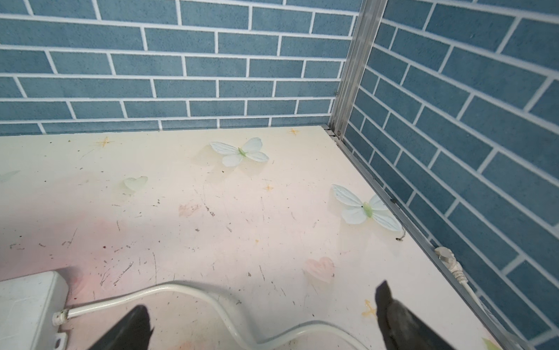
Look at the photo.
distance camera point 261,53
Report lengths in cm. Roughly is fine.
49
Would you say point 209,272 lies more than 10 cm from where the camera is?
Yes
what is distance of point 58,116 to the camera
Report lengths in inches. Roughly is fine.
17
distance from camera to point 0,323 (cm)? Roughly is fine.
18
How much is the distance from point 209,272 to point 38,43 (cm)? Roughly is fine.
45
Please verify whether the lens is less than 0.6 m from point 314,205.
Yes
